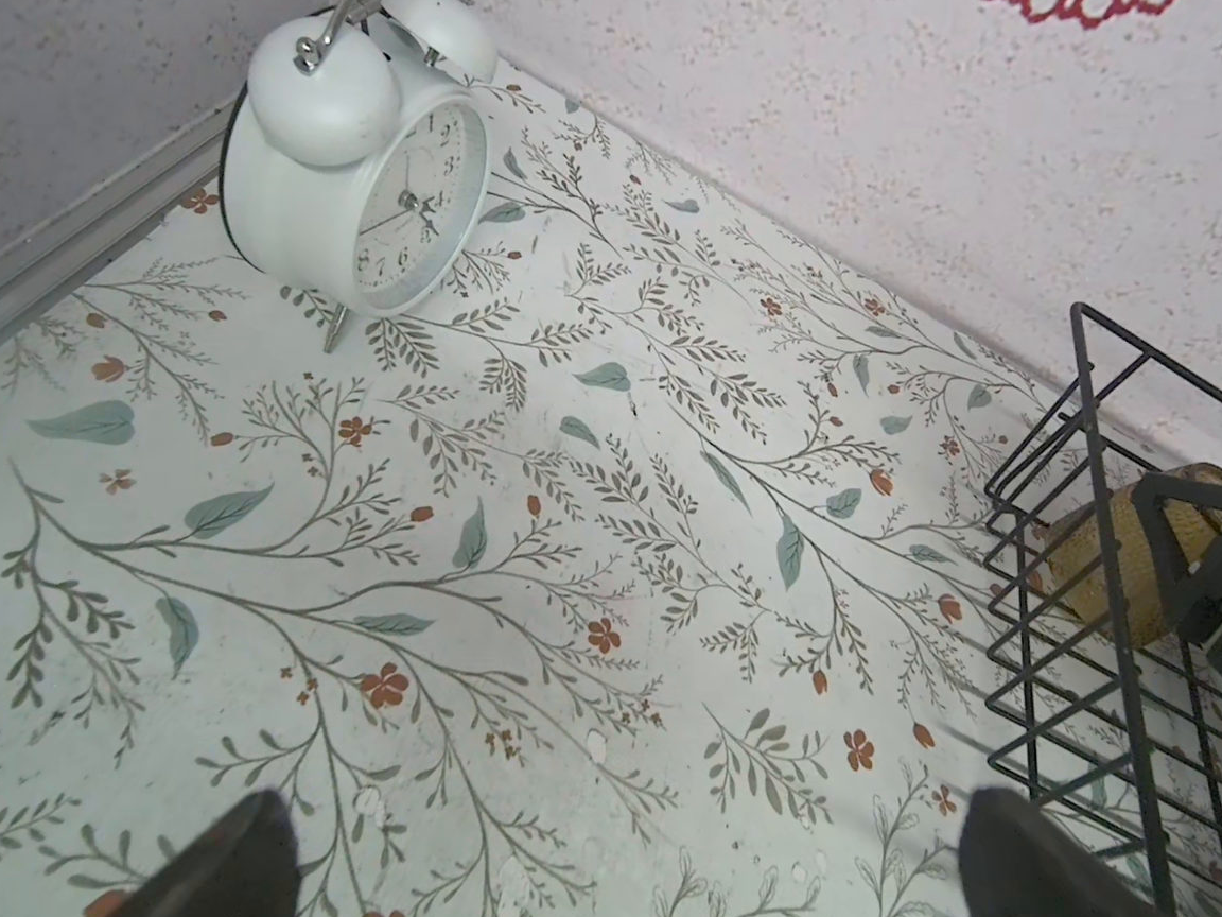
**Estimate the white alarm clock's real width, not how big it looks in the image.
(A) 7.1 centimeters
(B) 12.3 centimeters
(C) 37.1 centimeters
(D) 21.4 centimeters**
B

